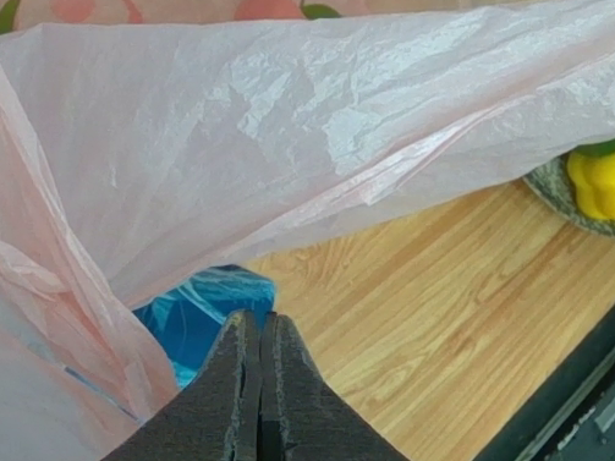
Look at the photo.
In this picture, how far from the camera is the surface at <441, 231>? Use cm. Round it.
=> 46 centimeters
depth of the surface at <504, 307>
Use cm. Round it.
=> 49 centimeters
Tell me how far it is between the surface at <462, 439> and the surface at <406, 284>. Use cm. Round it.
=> 10 centimeters
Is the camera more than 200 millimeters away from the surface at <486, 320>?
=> yes
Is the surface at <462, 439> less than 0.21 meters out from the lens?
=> no
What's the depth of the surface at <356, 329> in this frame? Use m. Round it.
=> 0.43 meters
